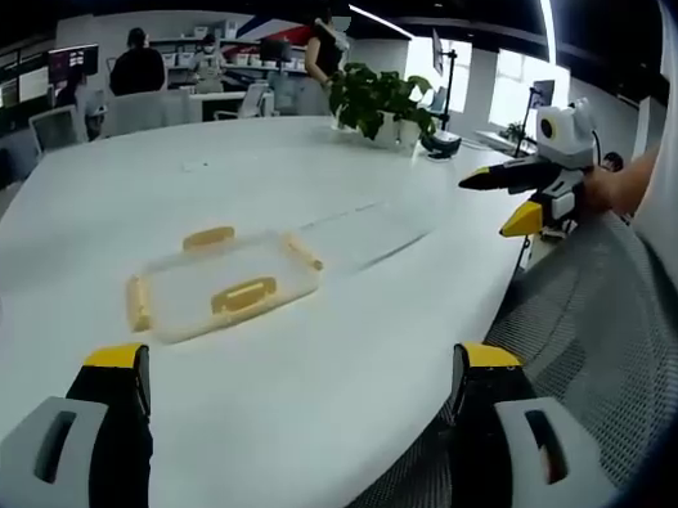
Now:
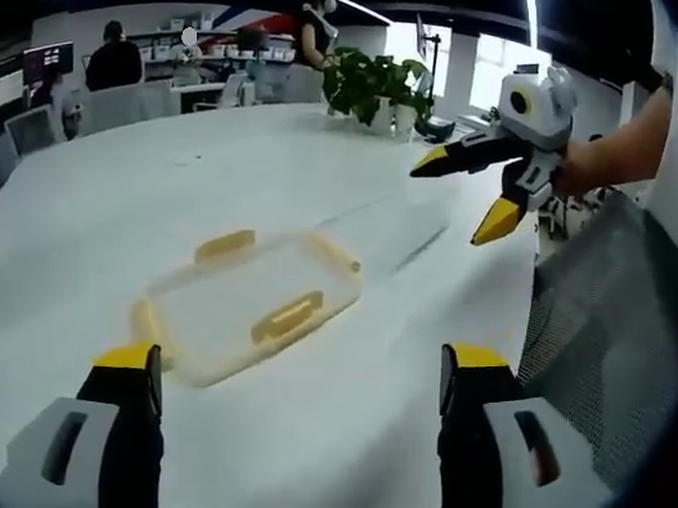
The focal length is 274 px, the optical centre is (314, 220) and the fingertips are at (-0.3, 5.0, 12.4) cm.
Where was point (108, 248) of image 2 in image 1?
[116, 237]
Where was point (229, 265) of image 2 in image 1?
[211, 255]
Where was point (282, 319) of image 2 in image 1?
[236, 295]
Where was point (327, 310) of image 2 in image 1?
[282, 296]
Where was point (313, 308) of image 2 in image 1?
[266, 290]
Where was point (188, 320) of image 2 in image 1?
[169, 295]
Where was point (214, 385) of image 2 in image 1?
[178, 343]
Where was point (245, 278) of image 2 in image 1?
[221, 266]
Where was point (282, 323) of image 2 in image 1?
[236, 298]
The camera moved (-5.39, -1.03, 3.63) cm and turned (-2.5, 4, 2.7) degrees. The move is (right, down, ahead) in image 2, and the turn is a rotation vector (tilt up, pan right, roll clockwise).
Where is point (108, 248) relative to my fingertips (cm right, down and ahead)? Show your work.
Match in image 1: (116, 237)
Lens distortion: too large to triangulate
Estimated depth ≈ 24.6 cm
Right of the camera ≈ -23.5 cm
Down from the camera ≈ 3.2 cm
Offset = (right, down, depth) − fingertips = (-23.5, 3.2, 24.6) − (-0.3, 5.0, 12.4) = (-23.2, -1.8, 12.2) cm
Between the fingers? no
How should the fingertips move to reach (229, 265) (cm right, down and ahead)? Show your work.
Match in image 1: (211, 255)
Lens distortion: too large to triangulate
Estimated depth ≈ 25.3 cm
Right of the camera ≈ -8.2 cm
Down from the camera ≈ 4.3 cm
Offset = (right, down, depth) − fingertips = (-8.2, 4.3, 25.3) − (-0.3, 5.0, 12.4) = (-7.9, -0.7, 12.9) cm
Between the fingers? no
